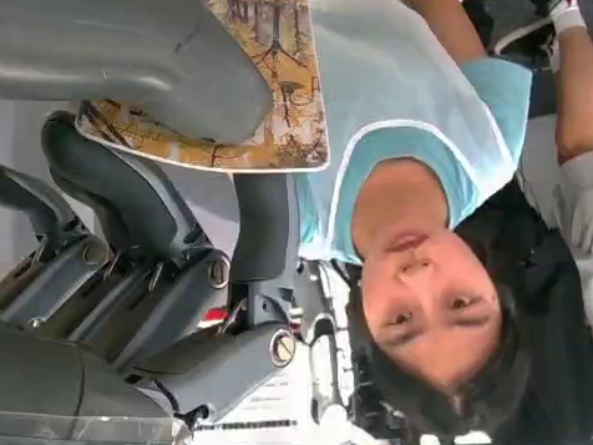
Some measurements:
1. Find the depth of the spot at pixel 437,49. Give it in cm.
about 75.8 centimetres
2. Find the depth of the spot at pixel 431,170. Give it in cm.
about 72.0 centimetres
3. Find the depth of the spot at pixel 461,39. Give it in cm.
about 77.8 centimetres
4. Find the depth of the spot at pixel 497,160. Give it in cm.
about 74.9 centimetres
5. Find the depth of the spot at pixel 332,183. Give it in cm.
about 72.4 centimetres
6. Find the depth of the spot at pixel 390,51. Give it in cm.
about 75.1 centimetres
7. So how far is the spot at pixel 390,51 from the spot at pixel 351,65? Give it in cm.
about 5.7 centimetres
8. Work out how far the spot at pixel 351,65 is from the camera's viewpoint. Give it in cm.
about 74.6 centimetres
